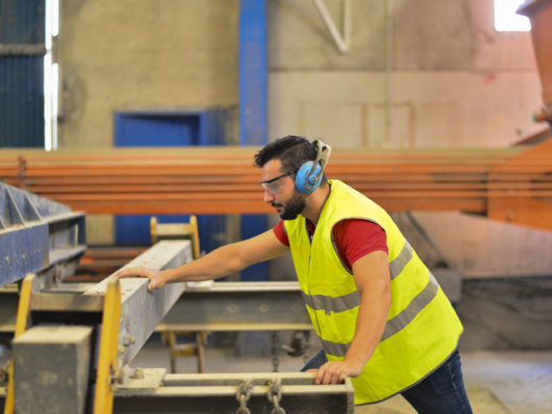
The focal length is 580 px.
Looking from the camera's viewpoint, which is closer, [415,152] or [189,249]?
[189,249]

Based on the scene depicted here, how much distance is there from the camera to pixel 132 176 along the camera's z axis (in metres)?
4.40

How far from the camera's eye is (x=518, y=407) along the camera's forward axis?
174 inches

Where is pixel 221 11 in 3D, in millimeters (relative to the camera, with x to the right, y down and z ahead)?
(-592, -2122, 6360)

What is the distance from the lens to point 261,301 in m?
3.08

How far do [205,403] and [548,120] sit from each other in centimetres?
413

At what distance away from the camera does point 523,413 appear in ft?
14.1

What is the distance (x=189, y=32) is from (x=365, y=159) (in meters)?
2.89

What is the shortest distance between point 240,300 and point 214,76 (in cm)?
384

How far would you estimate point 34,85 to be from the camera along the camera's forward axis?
250 inches

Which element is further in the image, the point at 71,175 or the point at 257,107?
the point at 257,107

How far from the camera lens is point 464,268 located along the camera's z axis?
21.0 ft

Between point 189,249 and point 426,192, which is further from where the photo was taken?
point 426,192

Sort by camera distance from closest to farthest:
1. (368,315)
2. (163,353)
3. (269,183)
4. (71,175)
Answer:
1. (368,315)
2. (269,183)
3. (71,175)
4. (163,353)

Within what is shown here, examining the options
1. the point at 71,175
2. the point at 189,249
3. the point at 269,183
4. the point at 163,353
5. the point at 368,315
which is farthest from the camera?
the point at 163,353

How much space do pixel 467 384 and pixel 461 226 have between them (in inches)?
79.9

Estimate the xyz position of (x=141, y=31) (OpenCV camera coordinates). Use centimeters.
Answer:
(-146, -190, 634)

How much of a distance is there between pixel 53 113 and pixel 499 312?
5236 millimetres

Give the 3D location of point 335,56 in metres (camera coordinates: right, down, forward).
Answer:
(0.65, -1.63, 6.34)

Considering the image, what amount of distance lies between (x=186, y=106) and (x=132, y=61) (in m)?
0.76

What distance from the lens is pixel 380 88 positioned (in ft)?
20.9

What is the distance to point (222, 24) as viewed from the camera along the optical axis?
20.9 feet

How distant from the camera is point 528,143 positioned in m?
5.32
